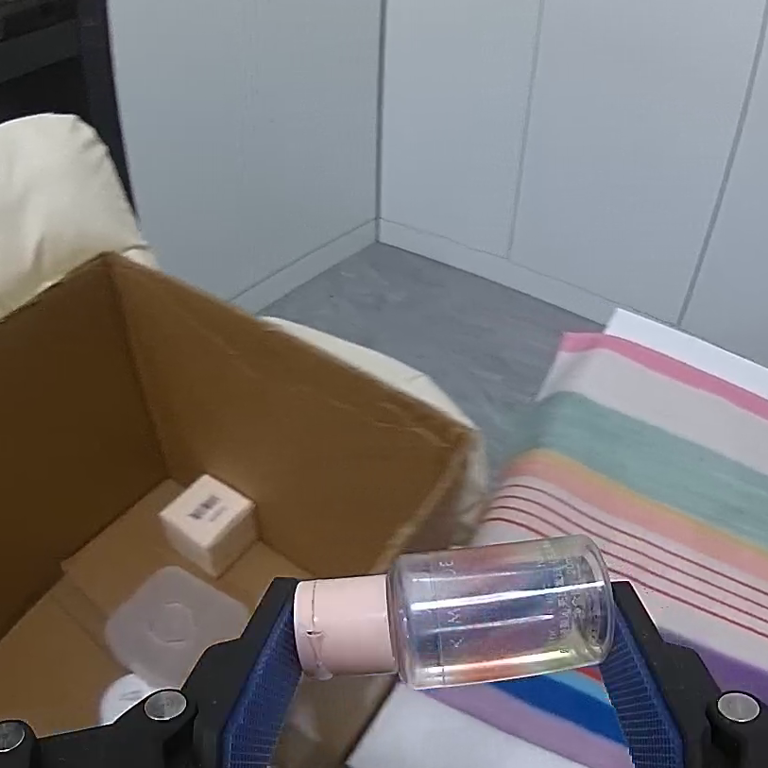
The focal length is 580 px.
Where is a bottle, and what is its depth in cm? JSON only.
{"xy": [496, 609], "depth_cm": 10.3}
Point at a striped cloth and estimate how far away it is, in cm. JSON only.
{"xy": [753, 524], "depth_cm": 42.2}
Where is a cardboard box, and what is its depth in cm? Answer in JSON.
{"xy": [13, 524], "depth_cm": 31.5}
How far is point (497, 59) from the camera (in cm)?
110.5
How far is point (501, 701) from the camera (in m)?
0.318
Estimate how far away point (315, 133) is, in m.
1.214
